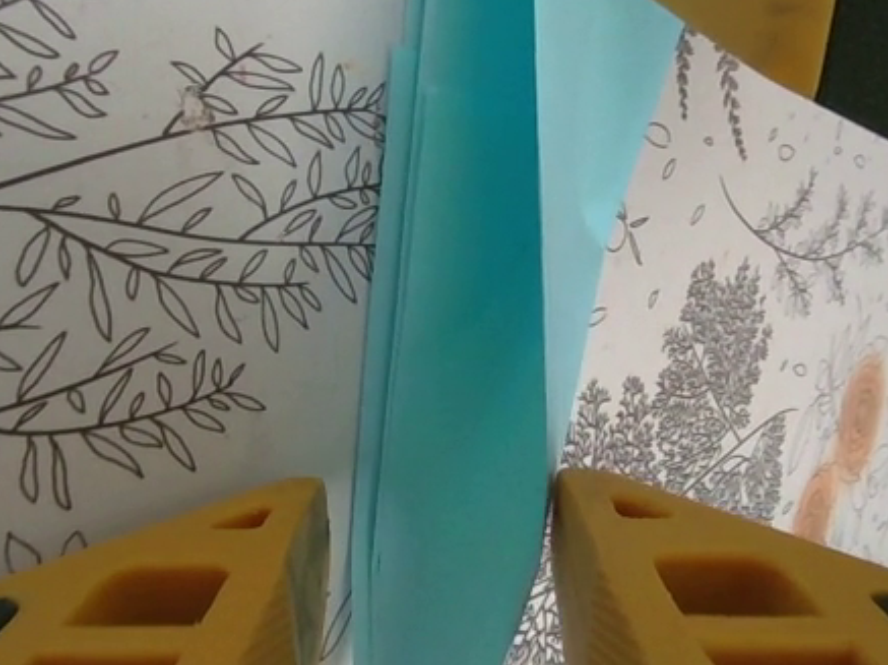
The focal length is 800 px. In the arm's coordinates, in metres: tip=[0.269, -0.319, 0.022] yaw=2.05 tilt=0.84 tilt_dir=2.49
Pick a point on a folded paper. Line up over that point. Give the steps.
Folded paper: at (474, 338)
Spot straight below the gripper: (365, 476)
Error right in the image ≈ 0.017 m
Error up in the image ≈ 0.016 m
Image right, in the arm's axes = (cos(yaw), sin(yaw)) = (cos(2.05), sin(2.05)) = (-0.461, 0.887)
Image up, in the arm's axes = (-sin(yaw), cos(yaw)) = (-0.887, -0.461)
Move = error right * image right + error up * image up = 0.017 * (-0.461, 0.887) + 0.016 * (-0.887, -0.461) = (-0.022, 0.008) m
New position = tip + move = (0.269, -0.319) + (-0.022, 0.008) = (0.247, -0.311) m
Length of the move = sqrt((-0.022)^2 + 0.008^2) = 0.023 m
Lined up already (within 0.02 m)? 0.023 >= 0.02, so no
